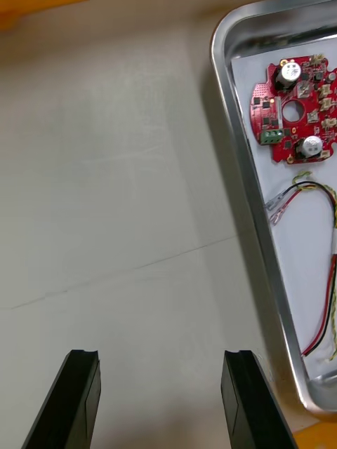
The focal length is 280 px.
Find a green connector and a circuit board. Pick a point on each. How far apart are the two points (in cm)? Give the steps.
Green connector: at (268, 136), depth ≈ 23.7 cm
Circuit board: at (316, 92), depth ≈ 24.0 cm
Gap in the image plane ≈ 5.9 cm
Depth gap = 24.0 − 23.7 = 0.3 cm
Total distance = √(gap in the image plane² + depth gap²) = √(5.9² + 0.3²) = 5.9 cm
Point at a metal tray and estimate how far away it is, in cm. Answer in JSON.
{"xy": [262, 29], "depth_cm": 23.0}
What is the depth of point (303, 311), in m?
0.250
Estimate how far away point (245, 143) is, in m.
0.213
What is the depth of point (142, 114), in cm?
23.8
